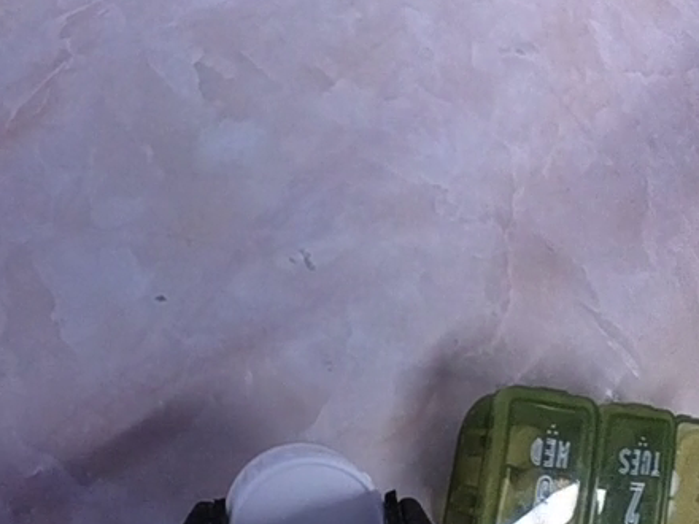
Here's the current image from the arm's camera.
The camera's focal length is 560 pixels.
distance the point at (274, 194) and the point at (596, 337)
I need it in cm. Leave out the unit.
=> 10.3
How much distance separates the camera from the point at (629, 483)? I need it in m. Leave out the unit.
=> 0.120
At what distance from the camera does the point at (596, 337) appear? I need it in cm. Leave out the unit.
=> 15.7
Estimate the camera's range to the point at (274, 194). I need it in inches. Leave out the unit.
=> 5.6
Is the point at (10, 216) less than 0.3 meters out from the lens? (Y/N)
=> Y
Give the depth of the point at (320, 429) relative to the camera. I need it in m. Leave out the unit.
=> 0.129
